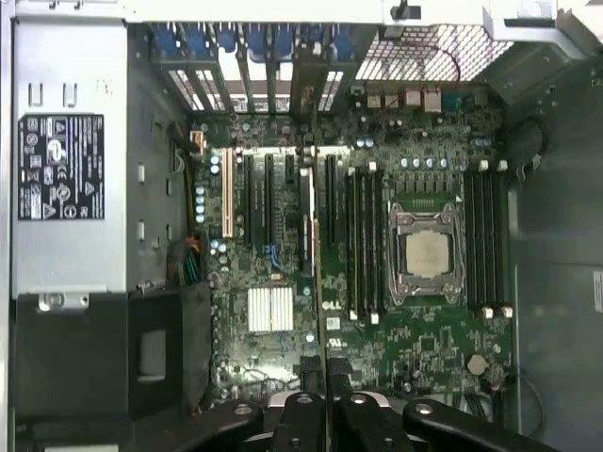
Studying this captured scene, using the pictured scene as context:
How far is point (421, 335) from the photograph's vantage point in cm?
37.8

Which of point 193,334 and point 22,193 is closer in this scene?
point 22,193

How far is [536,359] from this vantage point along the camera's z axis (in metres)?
0.351

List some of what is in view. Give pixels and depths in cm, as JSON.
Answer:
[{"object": "vent grille", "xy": [424, 52], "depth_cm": 29.3}]

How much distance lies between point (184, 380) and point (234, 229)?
6.01 inches

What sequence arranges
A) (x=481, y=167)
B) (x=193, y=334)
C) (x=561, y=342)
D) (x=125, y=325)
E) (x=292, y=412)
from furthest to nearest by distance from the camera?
(x=481, y=167) → (x=561, y=342) → (x=193, y=334) → (x=125, y=325) → (x=292, y=412)

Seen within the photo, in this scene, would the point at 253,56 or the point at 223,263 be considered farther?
the point at 223,263

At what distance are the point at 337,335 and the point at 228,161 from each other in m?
0.202

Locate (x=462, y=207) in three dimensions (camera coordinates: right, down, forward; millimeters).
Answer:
(168, -25, 385)

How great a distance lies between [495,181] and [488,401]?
0.745ft

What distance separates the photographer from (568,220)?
0.309 m

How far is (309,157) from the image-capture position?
12.68 inches

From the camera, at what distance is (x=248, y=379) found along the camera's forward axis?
0.366 m

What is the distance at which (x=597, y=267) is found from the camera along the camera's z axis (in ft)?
0.916

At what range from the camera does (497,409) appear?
380 millimetres

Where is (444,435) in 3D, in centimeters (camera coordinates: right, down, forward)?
(3.9, 5.5, 10.0)

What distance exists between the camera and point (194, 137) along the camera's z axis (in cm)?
34.7

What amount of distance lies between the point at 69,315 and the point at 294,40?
0.757 feet
